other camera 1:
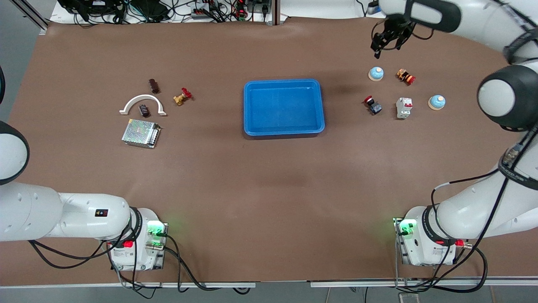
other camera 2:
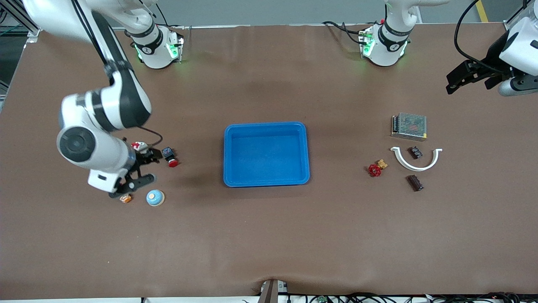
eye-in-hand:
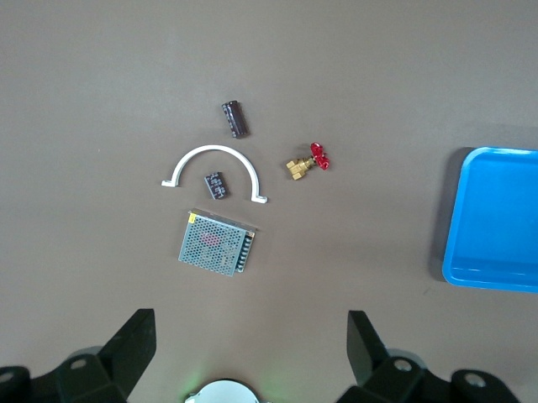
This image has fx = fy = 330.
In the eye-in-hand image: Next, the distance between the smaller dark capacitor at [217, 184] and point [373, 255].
0.33m
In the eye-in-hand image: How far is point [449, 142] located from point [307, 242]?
0.32m
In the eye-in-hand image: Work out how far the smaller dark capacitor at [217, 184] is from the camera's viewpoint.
0.60m
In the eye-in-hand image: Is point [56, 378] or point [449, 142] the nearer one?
point [56, 378]
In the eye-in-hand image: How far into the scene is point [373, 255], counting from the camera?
0.64m
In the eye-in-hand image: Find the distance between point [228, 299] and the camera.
0.68m
